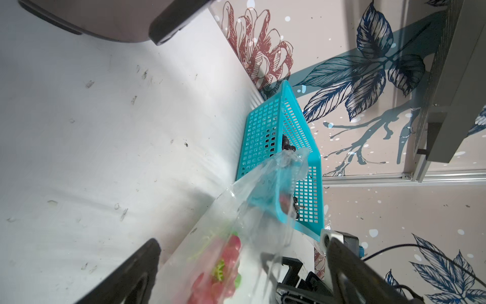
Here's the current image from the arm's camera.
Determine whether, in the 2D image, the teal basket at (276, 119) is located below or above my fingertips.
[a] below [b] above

b

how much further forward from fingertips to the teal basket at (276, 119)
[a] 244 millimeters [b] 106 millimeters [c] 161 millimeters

a

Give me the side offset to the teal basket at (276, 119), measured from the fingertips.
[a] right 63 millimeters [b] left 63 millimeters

a

